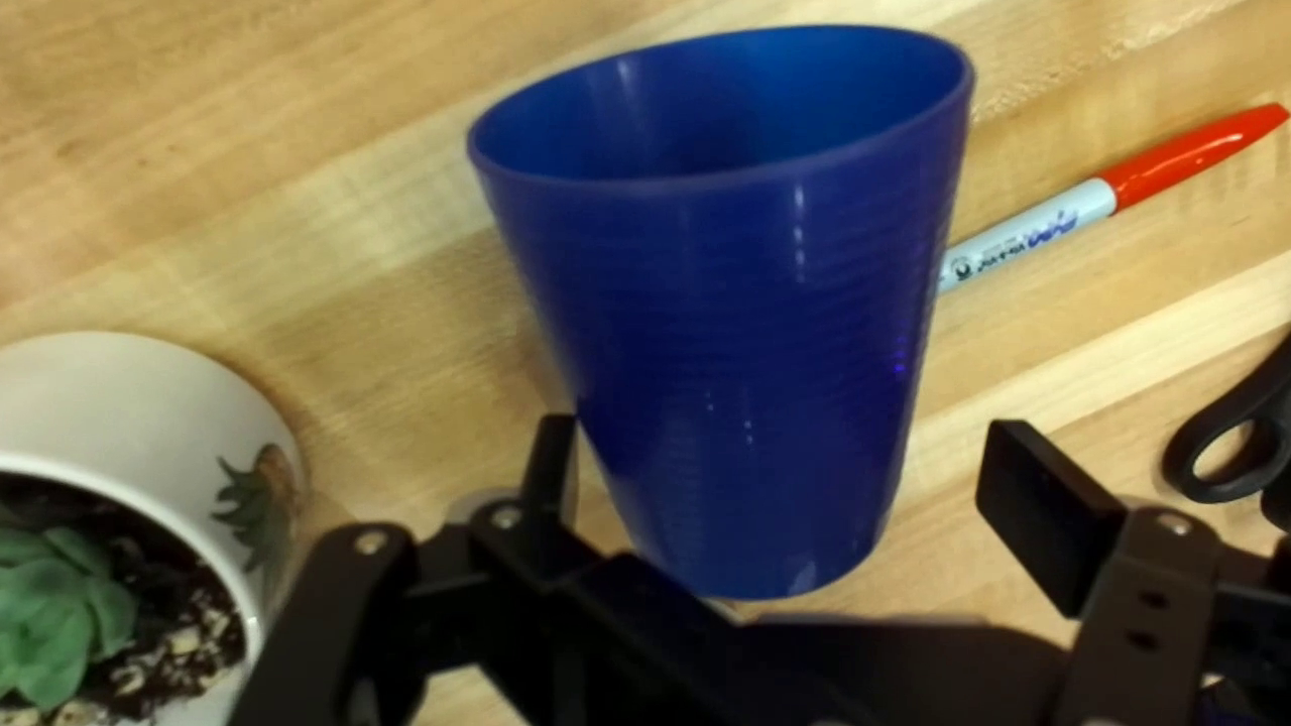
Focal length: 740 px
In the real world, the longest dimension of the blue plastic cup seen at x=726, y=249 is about 10.4 cm.
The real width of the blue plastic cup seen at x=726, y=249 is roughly 6.7 cm.
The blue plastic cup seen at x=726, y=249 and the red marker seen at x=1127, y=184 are 14.7 cm apart.
